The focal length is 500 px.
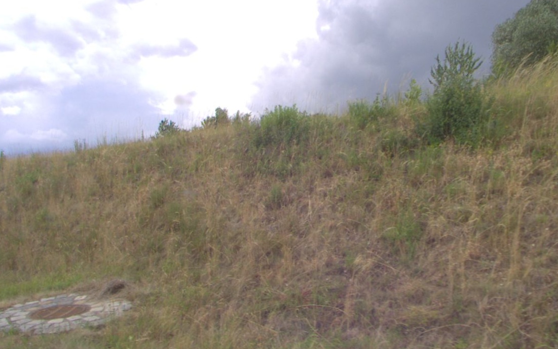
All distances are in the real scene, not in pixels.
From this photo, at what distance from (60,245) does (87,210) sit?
5.80ft

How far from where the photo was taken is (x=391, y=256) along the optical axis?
697 centimetres

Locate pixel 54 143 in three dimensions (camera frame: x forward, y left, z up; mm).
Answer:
(17501, 7636, 988)

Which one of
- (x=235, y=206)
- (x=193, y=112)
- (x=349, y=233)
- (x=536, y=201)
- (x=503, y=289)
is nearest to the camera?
(x=503, y=289)

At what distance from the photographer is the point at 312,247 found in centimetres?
768

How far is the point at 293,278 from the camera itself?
7265mm

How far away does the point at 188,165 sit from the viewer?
12308 millimetres

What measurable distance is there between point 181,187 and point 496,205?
7059mm

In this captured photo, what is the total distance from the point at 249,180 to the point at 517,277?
6004mm

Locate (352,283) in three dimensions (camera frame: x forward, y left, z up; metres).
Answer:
(6.63, -1.00, -1.42)

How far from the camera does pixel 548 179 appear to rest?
278 inches

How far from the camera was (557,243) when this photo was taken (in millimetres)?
6022

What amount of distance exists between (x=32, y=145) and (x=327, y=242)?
16081mm

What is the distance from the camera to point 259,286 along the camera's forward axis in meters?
7.28

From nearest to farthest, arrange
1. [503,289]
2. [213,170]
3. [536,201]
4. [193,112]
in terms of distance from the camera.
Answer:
1. [503,289]
2. [536,201]
3. [213,170]
4. [193,112]

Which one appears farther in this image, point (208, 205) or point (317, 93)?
point (317, 93)

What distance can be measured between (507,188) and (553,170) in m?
0.74

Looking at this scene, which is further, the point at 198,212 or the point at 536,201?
the point at 198,212

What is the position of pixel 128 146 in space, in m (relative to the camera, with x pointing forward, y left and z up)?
(15.25, 4.49, 0.78)

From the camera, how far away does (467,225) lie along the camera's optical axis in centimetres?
685

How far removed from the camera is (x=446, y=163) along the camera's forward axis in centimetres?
816

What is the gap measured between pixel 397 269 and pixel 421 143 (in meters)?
3.11
